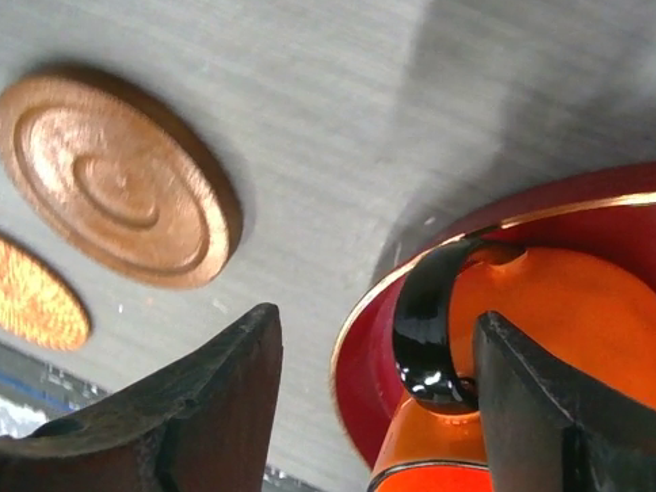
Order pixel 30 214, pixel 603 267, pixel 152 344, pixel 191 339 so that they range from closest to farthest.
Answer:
1. pixel 603 267
2. pixel 30 214
3. pixel 191 339
4. pixel 152 344

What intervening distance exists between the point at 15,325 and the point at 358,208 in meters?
0.296

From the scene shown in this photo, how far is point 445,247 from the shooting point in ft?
0.557

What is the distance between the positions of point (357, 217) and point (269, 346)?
0.101 m

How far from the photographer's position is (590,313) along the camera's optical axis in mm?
162

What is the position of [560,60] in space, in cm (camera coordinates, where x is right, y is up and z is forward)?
(6.2, 5.0, 15.1)

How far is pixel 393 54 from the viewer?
0.170 metres

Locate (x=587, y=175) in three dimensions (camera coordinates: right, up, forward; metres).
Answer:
(0.078, 0.021, 0.169)

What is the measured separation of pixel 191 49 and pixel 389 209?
0.282 feet

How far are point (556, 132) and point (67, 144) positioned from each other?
188 mm

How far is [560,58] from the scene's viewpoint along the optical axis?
0.151 m

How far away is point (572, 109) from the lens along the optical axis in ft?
0.522

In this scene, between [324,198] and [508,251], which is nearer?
[508,251]

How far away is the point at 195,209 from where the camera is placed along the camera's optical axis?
242 millimetres

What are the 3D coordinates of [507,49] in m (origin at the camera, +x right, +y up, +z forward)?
(0.049, 0.054, 0.155)

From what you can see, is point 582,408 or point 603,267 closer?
point 582,408

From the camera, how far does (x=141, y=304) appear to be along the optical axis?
1.099 ft

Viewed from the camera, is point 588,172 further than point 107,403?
Yes

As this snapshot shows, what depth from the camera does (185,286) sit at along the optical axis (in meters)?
0.283

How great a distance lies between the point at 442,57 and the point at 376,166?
0.158ft

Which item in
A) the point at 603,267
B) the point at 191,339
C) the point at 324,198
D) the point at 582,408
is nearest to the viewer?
the point at 582,408

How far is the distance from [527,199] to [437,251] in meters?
0.033

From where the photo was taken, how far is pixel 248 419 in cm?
11.2
